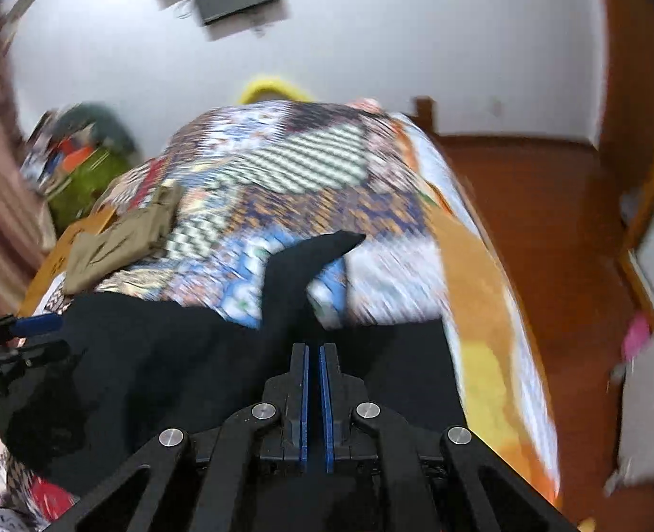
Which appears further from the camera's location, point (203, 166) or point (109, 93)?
point (109, 93)

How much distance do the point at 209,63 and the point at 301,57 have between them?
477mm

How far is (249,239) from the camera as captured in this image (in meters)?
0.362

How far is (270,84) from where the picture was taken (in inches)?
50.63

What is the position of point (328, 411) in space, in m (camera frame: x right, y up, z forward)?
(0.001, -0.043, 0.080)

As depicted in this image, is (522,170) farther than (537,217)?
Yes

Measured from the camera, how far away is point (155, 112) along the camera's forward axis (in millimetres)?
1331

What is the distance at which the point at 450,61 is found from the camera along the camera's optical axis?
1153 millimetres

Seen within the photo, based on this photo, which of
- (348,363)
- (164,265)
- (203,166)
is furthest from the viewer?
(203,166)

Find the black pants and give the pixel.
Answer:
(299, 276)

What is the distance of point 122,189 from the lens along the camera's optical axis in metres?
0.934

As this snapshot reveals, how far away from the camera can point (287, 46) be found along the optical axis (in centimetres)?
114.5

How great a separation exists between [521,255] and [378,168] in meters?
0.824

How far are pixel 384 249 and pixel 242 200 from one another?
231 millimetres

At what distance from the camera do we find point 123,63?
3.479 ft

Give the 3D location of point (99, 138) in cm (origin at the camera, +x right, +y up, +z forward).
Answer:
(-133.3, 79.7, 123.9)

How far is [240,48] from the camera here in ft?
3.718

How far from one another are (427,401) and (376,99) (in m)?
1.538
